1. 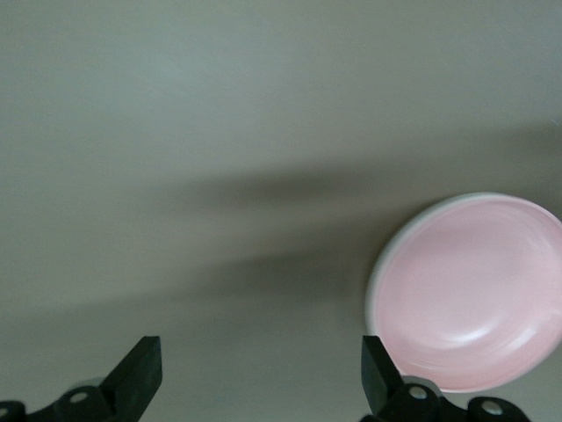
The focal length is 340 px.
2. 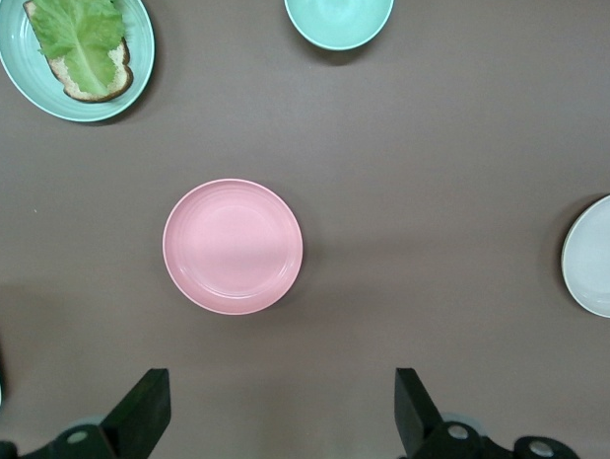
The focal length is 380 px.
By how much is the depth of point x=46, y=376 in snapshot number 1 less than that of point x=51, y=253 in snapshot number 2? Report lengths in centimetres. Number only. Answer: 24.7
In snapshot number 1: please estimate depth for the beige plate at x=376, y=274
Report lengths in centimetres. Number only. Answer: 30.7
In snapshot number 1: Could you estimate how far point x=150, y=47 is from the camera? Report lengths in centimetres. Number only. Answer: 25.4
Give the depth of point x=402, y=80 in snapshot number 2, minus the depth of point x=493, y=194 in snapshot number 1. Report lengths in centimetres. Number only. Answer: 23.0
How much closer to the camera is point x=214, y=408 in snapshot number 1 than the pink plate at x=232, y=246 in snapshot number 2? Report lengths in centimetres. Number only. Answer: 21.6
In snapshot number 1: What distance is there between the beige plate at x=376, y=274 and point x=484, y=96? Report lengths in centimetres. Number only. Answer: 18.1
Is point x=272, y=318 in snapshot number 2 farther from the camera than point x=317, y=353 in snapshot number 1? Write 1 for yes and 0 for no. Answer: 1
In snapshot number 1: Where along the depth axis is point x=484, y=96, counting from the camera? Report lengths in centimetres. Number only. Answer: 29.1
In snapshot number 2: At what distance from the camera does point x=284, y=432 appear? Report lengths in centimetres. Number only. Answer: 62.3
